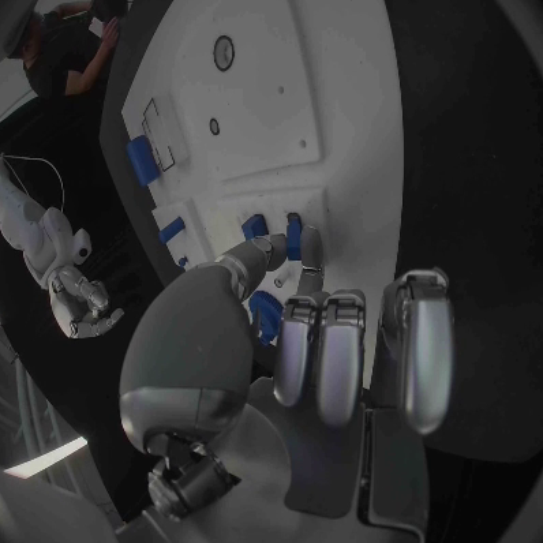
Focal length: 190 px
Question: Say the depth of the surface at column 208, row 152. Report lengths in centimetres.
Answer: 16 cm

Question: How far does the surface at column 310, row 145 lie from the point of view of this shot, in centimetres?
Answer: 10 cm

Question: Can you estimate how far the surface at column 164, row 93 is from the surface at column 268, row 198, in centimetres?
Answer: 16 cm

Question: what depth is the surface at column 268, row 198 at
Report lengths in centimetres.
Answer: 14 cm

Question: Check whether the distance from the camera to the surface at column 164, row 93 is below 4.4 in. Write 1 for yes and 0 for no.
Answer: 0

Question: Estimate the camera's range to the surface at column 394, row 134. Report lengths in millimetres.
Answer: 78 mm

